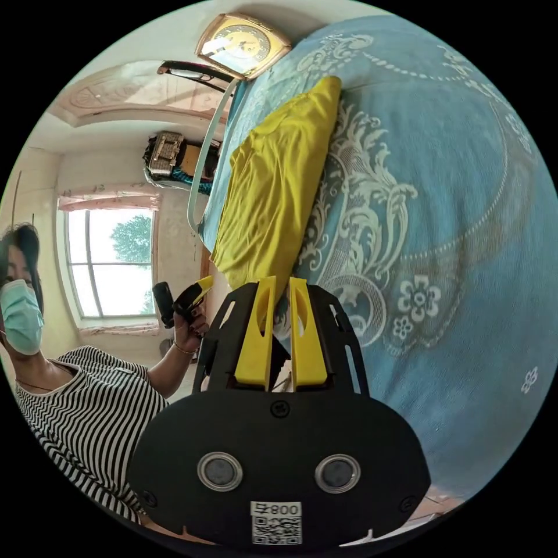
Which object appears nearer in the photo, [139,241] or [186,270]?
[139,241]

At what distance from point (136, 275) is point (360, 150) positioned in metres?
4.373

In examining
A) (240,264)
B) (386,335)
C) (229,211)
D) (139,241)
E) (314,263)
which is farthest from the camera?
(139,241)

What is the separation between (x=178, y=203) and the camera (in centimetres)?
255.5

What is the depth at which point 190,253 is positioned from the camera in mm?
3223

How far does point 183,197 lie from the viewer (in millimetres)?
2543

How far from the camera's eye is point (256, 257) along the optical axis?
301 millimetres

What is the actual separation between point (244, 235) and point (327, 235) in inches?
8.18

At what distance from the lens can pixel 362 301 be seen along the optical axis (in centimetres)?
15.6

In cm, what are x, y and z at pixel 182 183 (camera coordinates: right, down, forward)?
(-155.4, -156.6, 199.1)

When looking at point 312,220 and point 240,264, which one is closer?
point 312,220

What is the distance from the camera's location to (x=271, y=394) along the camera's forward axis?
1.92 inches

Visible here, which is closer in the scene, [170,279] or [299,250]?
[299,250]

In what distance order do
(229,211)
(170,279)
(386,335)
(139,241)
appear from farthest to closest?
(170,279), (139,241), (229,211), (386,335)

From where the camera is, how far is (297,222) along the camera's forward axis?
0.227m

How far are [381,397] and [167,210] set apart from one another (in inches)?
143.07

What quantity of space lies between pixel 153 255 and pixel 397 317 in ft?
12.718

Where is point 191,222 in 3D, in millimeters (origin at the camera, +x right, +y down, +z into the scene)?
(-514, -347, 808)

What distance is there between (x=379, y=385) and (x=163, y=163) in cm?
274.6

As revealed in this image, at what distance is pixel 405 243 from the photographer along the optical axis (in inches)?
4.88

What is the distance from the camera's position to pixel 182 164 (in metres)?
1.702

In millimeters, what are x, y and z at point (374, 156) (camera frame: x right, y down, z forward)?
(109, -148, 135)

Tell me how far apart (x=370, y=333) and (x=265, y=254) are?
8.01 inches
